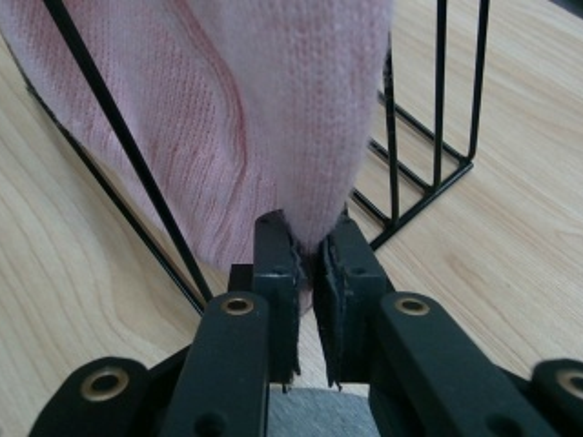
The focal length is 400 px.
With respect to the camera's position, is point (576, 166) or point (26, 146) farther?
point (576, 166)

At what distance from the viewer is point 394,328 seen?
0.213ft

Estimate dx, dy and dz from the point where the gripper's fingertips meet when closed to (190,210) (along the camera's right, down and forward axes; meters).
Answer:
(-0.040, -0.010, 0.033)

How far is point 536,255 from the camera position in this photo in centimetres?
19.8

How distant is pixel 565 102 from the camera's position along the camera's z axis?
256 mm

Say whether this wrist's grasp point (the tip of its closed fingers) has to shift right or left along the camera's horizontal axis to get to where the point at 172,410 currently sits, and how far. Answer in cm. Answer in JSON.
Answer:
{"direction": "left", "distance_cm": 1.7}

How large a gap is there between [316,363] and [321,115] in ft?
0.38

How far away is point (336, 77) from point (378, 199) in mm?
137

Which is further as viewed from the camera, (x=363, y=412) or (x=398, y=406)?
(x=363, y=412)

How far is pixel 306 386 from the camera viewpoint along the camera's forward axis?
0.508 feet

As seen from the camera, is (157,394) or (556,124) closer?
(157,394)

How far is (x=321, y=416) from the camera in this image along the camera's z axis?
0.475 ft

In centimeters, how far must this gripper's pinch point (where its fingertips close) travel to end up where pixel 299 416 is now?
7.2

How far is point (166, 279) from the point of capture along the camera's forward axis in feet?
0.56

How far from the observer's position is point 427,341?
0.202 ft

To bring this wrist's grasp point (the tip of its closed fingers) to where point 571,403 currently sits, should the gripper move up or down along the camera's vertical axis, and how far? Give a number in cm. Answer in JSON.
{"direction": "down", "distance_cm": 1.8}

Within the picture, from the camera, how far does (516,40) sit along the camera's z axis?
0.28 meters

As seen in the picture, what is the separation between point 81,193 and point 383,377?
0.17 metres

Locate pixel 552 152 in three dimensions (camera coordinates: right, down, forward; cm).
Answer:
(14.9, -3.8, 23.4)

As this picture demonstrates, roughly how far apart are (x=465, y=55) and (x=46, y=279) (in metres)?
0.28

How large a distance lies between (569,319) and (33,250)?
0.792 ft

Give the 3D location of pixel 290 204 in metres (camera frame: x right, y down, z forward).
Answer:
(0.000, -0.003, 0.092)

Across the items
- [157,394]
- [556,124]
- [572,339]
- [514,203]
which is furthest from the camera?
[556,124]

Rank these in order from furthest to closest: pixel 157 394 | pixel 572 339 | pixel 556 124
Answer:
pixel 556 124 → pixel 572 339 → pixel 157 394

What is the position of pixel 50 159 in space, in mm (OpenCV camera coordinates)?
(-123, -30, 194)

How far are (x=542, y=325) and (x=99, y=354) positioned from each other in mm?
189

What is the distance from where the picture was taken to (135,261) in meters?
0.17
